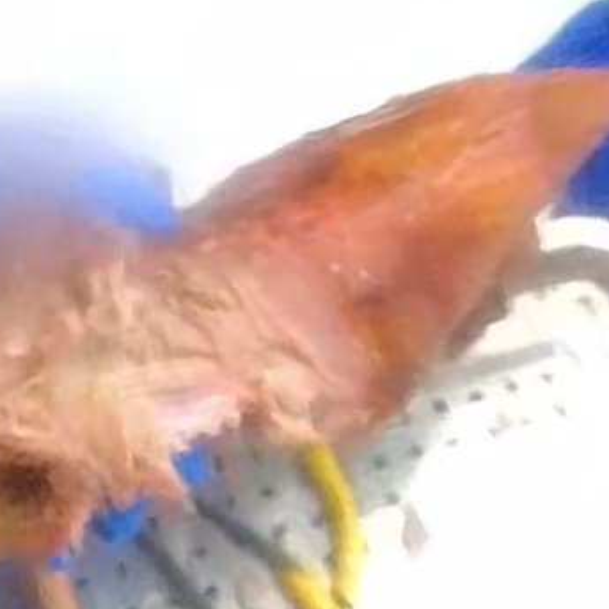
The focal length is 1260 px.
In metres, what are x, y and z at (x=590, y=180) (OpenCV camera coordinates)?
(0.127, -0.056, 0.572)

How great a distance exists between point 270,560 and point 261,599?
0.051ft

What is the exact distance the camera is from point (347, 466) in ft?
1.731

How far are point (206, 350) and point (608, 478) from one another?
0.249 metres

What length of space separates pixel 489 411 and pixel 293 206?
21.9 centimetres

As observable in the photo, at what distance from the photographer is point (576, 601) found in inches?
20.08

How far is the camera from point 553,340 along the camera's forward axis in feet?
1.820

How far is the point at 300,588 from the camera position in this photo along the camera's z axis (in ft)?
1.629

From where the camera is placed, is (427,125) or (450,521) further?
(450,521)

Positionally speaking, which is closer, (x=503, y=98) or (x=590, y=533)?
(x=503, y=98)

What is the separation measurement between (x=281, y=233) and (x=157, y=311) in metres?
0.040

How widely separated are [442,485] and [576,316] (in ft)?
0.310

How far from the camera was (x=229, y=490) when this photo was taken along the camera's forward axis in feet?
1.676

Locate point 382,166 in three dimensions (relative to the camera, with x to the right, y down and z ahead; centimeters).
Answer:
(2.2, -3.9, 35.3)

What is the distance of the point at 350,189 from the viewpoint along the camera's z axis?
0.350 m

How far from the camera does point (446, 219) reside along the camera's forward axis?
1.166 ft

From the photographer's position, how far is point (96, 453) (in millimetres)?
311

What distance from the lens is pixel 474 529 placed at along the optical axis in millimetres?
520

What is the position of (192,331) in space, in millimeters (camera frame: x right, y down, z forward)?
(-30, 7, 334)

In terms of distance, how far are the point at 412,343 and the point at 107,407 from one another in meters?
0.088

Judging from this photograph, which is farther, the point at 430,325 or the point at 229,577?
the point at 229,577
